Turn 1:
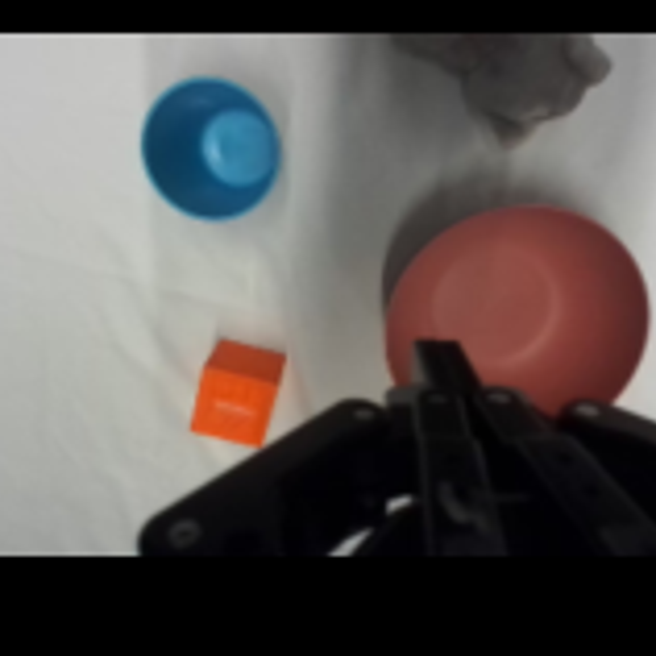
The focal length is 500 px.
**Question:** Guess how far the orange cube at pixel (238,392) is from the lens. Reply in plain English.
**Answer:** Around 0.368 meters.

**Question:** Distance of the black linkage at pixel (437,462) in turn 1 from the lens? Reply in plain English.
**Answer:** The depth is 0.091 meters.

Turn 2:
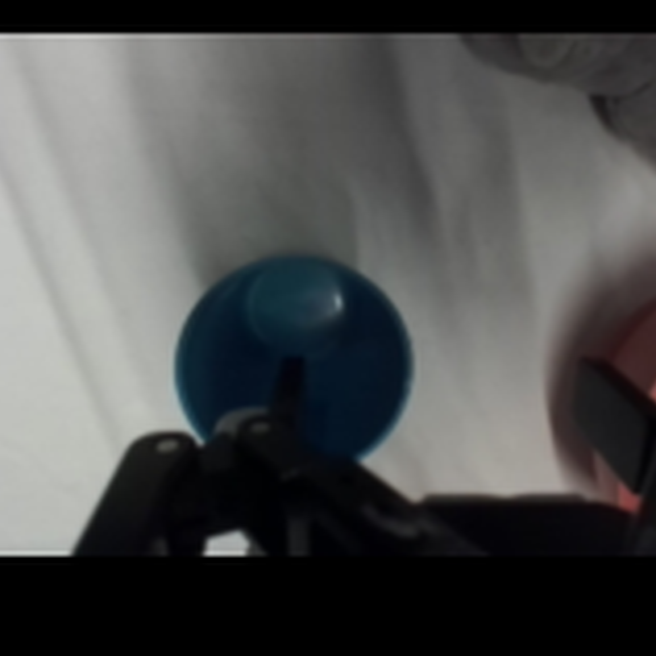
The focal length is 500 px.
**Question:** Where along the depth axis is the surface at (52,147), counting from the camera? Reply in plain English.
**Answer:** 0.218 meters or so.

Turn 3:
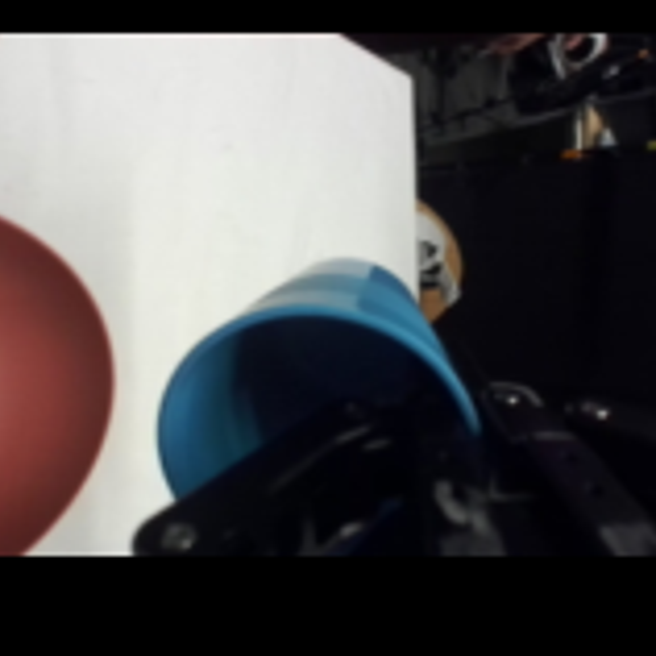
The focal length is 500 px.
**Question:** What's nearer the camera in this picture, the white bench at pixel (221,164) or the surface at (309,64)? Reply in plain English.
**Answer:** The white bench at pixel (221,164) is closer to the camera.

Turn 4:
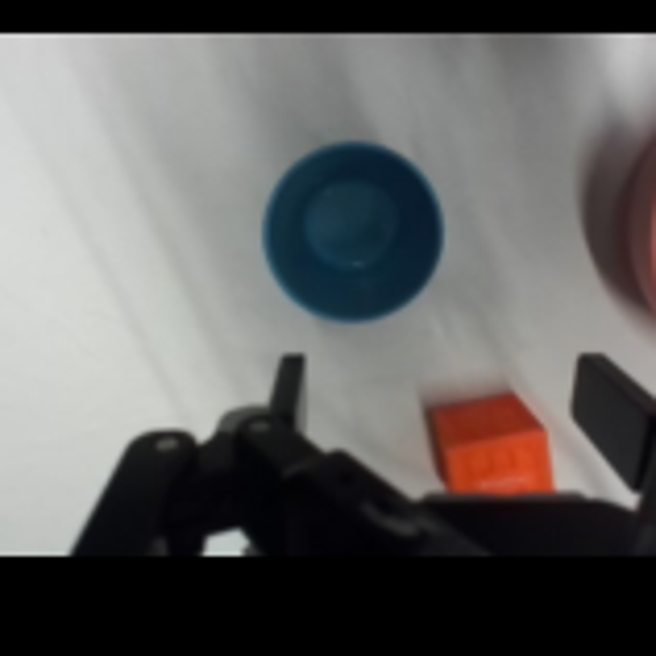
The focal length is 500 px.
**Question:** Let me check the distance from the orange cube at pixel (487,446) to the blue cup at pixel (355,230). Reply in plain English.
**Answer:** 0.141 meters or so.

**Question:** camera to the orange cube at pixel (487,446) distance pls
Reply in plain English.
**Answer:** Around 0.272 meters.

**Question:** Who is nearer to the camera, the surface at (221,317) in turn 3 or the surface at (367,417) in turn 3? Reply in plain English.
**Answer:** Should be the surface at (367,417) in turn 3.

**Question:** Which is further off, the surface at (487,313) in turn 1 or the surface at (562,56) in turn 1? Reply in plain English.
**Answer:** The more distant is the surface at (487,313) in turn 1.

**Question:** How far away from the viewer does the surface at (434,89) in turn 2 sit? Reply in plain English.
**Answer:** 0.211 meters or so.

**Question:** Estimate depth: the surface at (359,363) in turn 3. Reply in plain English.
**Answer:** The surface at (359,363) in turn 3 sits about 0.184 meters away.

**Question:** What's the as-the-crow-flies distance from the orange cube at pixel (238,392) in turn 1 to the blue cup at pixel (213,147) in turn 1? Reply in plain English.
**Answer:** The distance is about 0.176 meters.

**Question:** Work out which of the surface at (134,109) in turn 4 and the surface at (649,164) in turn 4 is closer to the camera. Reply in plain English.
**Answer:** Closer: the surface at (649,164) in turn 4

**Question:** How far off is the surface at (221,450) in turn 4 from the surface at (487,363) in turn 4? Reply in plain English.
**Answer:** About 0.229 meters, straight-line.

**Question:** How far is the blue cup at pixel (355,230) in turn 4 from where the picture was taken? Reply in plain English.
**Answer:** Roughly 0.287 meters.

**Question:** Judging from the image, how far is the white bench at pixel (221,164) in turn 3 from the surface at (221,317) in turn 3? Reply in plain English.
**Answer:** I get 0.125 meters.

